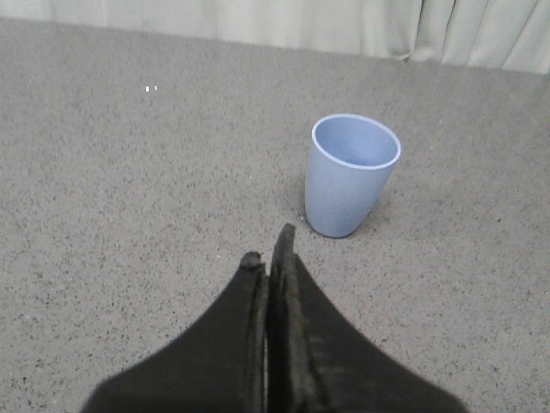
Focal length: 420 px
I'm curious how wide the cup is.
About 0.069 m.
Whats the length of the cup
About 0.118 m.
